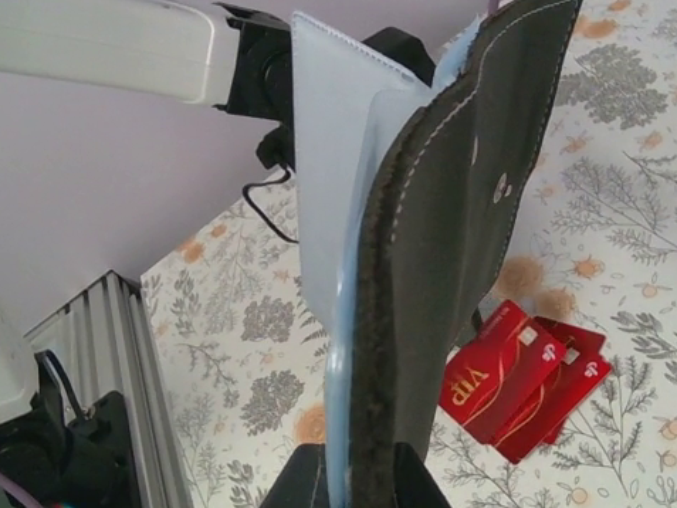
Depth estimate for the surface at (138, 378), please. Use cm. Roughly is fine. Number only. 63
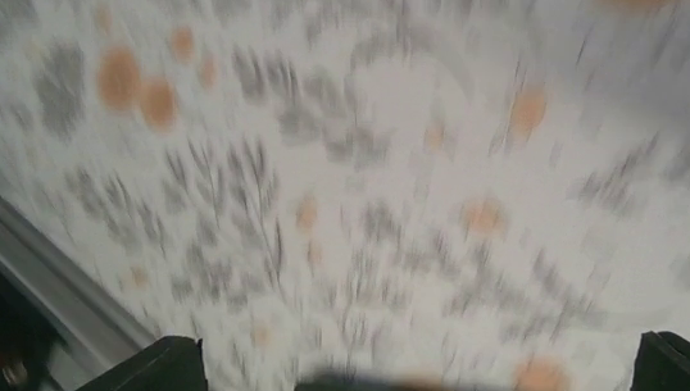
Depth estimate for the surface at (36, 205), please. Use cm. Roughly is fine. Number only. 40
